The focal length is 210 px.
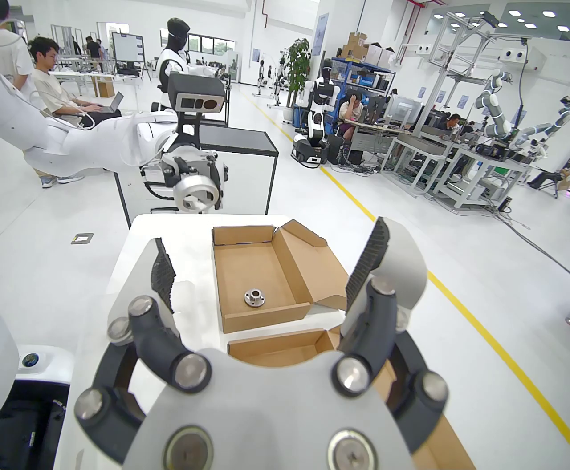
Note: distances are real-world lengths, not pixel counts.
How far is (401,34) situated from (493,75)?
388.5 centimetres

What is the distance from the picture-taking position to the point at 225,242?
0.714 metres

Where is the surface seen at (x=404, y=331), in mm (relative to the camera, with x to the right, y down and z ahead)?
(46, 37, 74)

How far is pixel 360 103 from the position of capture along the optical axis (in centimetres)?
358.0

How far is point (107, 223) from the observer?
72.22 inches

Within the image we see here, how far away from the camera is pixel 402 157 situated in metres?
3.988

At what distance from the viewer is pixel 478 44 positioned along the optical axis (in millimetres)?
3236

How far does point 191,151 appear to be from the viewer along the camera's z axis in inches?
12.34

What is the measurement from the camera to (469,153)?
9.811 feet

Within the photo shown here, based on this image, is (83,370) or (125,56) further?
(125,56)

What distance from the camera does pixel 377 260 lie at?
0.272ft

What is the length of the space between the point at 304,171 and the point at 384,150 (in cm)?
190.1

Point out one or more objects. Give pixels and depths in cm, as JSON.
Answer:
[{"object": "small silver flanged hub", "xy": [254, 297], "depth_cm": 56.1}]

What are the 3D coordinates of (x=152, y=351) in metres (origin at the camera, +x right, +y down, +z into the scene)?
(-0.036, 0.037, 0.064)

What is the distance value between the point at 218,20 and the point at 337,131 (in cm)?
452.7

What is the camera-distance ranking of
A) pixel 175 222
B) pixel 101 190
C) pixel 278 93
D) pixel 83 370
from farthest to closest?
pixel 278 93 → pixel 101 190 → pixel 175 222 → pixel 83 370

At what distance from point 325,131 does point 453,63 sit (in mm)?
2287

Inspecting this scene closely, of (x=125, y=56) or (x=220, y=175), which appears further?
(x=125, y=56)
